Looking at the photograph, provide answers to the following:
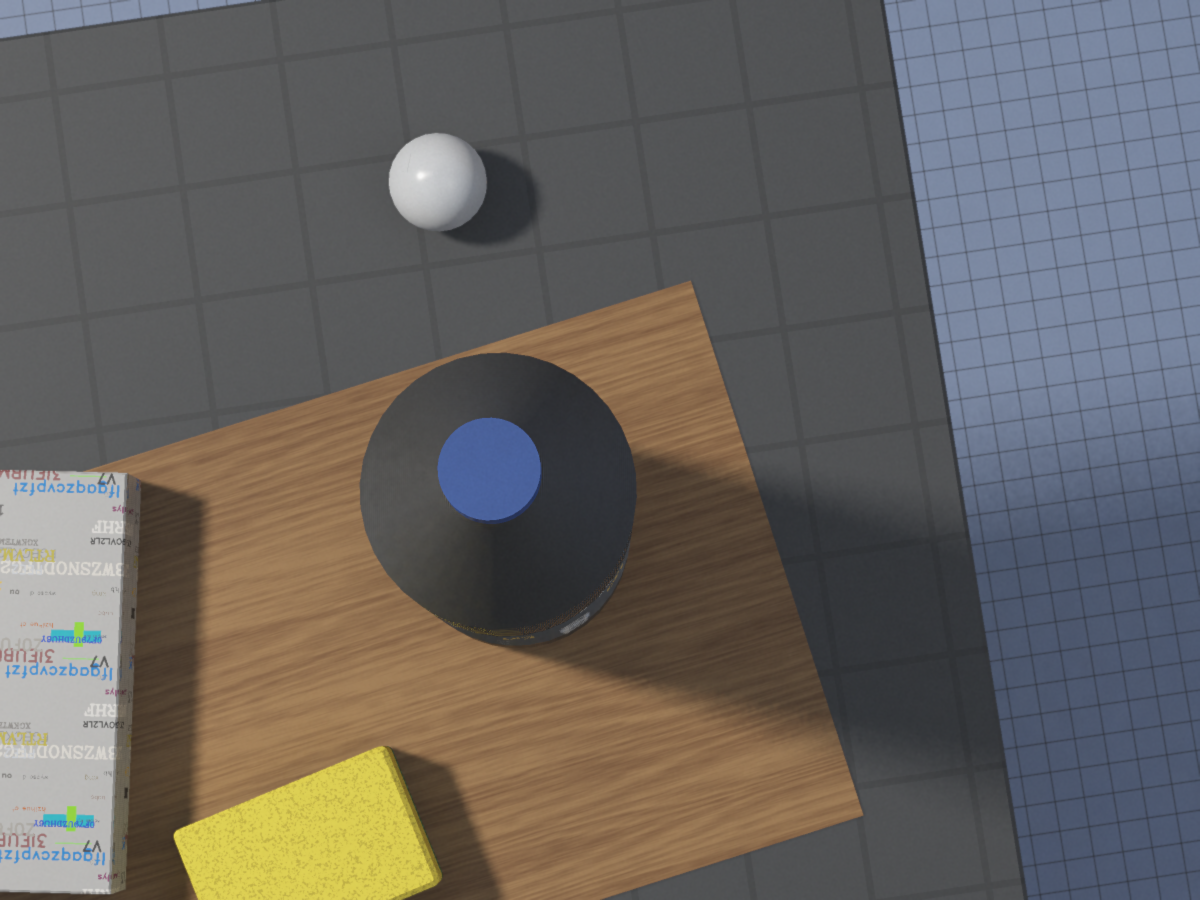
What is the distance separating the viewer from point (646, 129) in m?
1.194

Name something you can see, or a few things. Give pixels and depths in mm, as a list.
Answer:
- ball (437,182): 1153 mm

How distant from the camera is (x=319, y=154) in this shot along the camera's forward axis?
1.193m

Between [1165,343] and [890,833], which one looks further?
[1165,343]

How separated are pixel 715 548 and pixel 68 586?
0.826 feet

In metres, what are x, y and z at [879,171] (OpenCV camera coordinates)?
(0.112, -0.111, 1.192)

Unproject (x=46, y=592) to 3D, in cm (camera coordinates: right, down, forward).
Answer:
(-21.1, 5.4, 113.9)

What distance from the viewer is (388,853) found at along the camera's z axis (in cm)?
113.5

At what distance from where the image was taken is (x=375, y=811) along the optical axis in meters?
1.136

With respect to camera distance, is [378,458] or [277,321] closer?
[378,458]

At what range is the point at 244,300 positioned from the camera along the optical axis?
1.187 metres

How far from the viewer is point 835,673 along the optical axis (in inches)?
46.20

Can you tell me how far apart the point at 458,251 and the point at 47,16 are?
3.275 ft

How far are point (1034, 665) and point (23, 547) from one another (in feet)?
3.486

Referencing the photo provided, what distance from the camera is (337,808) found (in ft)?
3.728

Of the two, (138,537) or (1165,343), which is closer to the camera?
(138,537)

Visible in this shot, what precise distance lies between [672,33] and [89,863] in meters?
0.398

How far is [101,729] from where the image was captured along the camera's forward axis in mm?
1135
